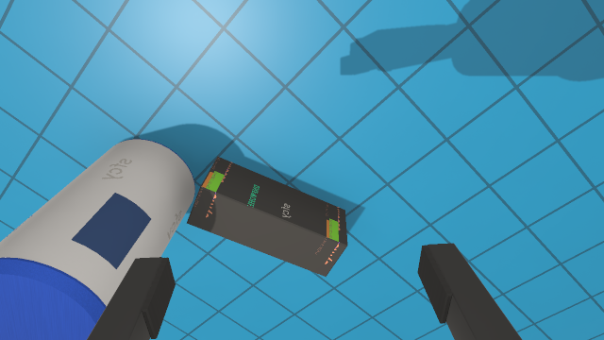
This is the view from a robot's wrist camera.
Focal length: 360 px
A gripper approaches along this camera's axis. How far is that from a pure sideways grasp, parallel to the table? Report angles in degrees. 60
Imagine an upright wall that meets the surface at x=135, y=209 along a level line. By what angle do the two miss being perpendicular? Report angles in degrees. 90
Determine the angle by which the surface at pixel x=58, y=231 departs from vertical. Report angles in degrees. 0
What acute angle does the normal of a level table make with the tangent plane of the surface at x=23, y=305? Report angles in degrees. 90
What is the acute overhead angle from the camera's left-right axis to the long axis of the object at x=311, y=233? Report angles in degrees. 25
